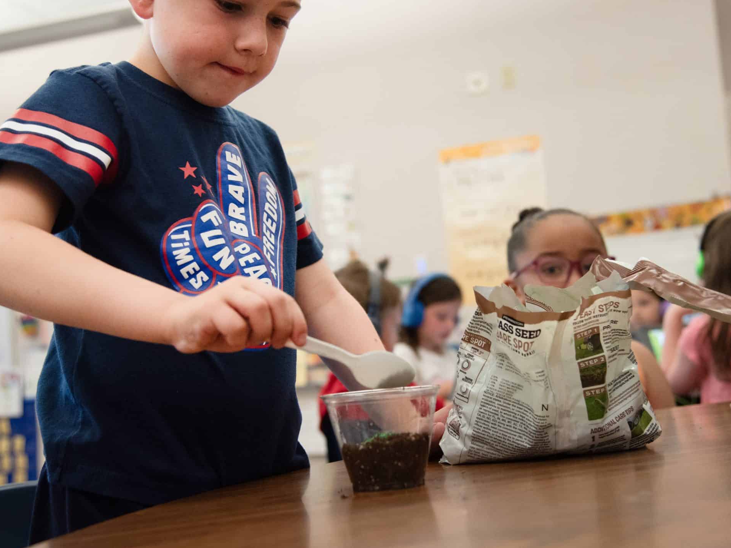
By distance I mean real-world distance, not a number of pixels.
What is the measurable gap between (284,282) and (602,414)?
0.38m

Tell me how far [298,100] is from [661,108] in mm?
1665

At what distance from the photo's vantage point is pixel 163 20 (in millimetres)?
849

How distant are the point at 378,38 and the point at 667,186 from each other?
1.46 meters

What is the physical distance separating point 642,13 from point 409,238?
1383 mm

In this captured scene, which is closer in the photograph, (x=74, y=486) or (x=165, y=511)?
(x=165, y=511)

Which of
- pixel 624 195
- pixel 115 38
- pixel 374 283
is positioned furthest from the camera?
pixel 115 38

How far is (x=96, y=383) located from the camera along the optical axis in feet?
2.64

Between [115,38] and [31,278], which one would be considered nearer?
[31,278]

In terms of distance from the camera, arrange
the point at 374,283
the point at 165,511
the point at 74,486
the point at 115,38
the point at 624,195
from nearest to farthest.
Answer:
the point at 165,511 < the point at 74,486 < the point at 374,283 < the point at 624,195 < the point at 115,38

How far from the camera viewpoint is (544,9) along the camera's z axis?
367 cm

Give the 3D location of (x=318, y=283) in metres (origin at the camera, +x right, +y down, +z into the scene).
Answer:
(-0.06, 0.01, 1.04)

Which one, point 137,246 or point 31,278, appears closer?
point 31,278

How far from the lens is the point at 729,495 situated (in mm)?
519

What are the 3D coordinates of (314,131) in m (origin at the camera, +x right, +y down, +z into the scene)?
(-0.25, -0.68, 4.04)

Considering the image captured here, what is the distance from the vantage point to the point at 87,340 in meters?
0.82

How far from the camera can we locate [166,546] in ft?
1.70

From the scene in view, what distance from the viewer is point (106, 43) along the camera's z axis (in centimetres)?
421

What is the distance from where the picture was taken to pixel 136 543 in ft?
1.76

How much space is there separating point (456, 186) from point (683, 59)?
1.08 metres

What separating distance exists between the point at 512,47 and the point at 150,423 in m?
3.26

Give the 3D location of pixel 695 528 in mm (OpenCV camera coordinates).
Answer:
(173, 134, 441)

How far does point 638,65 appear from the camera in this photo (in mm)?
3516
